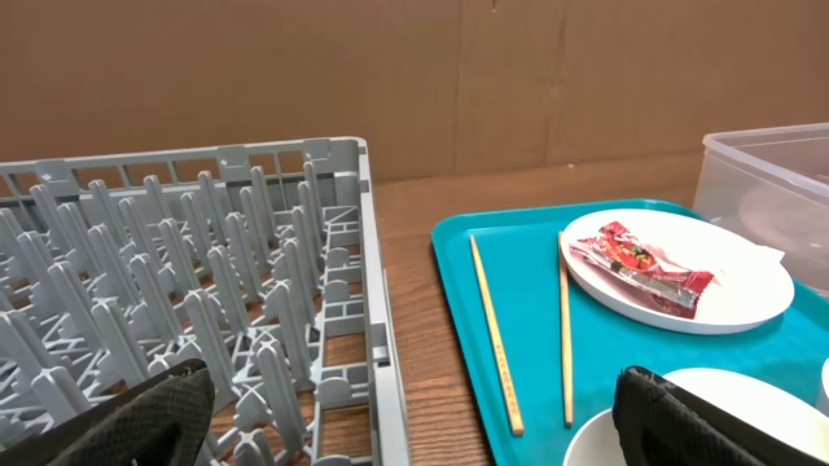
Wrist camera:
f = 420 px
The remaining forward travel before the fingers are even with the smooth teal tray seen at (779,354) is 17 cm.
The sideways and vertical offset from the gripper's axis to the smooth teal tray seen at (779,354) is 27 cm right and 14 cm down.
